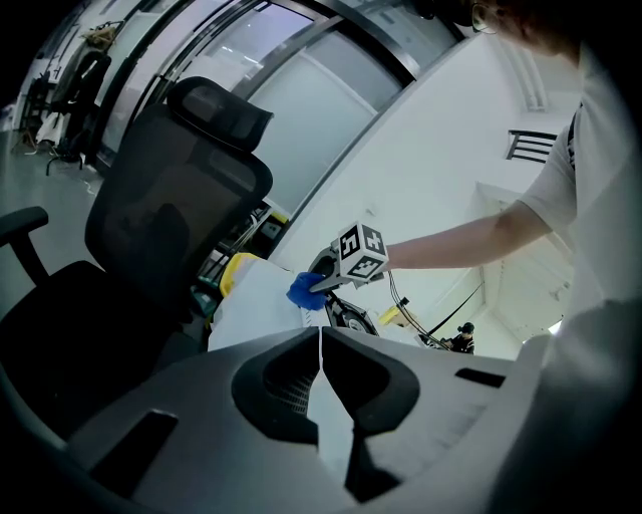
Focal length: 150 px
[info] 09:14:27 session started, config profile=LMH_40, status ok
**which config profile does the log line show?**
the log line shows the profile LMH_40.

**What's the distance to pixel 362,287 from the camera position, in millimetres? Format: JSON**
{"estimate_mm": 1403}

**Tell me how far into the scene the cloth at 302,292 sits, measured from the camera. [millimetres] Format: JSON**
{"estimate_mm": 354}

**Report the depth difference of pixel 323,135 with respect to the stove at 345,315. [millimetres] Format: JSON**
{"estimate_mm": 673}

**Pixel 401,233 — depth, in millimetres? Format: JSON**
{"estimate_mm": 1222}

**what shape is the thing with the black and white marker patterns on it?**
it's shaped like a cube.

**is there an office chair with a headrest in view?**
yes, there is

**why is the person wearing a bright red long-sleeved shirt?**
the shirt is actually white with short sleeves, not red and long-sleeved.

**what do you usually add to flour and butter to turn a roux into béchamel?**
milk

